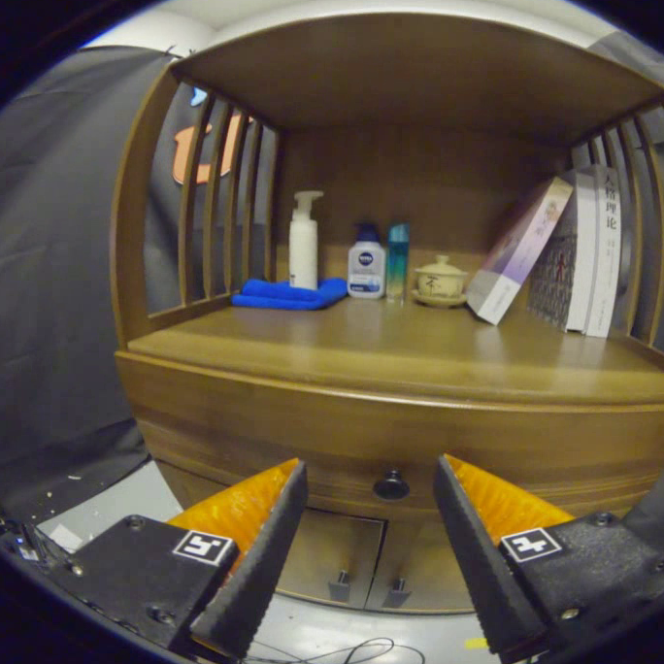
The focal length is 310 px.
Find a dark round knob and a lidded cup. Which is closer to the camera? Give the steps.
Dark round knob: at (389, 485), depth ≈ 19.0 cm
Lidded cup: at (440, 282), depth ≈ 42.7 cm
Compare the depths: 19.0 < 42.7
Closer: dark round knob
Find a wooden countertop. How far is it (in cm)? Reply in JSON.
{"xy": [411, 359], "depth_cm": 23.8}
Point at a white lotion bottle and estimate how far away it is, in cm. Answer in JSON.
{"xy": [365, 266], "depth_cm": 48.6}
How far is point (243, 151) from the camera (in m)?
0.356
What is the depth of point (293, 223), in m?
0.446
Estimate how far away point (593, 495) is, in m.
0.183
